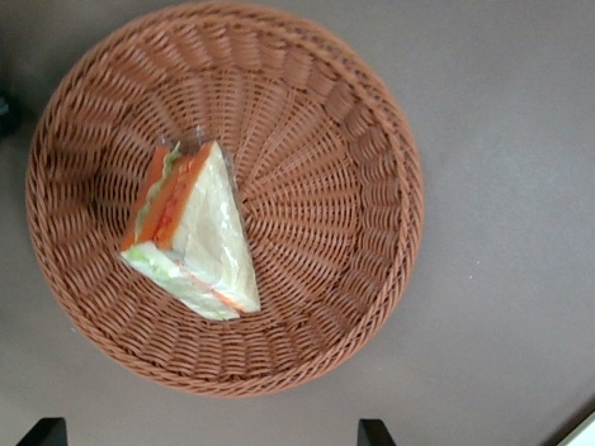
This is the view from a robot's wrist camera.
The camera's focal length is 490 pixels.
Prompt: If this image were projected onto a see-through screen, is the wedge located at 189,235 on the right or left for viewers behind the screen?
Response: Right

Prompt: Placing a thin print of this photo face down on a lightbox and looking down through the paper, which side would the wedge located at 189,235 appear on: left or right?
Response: Right

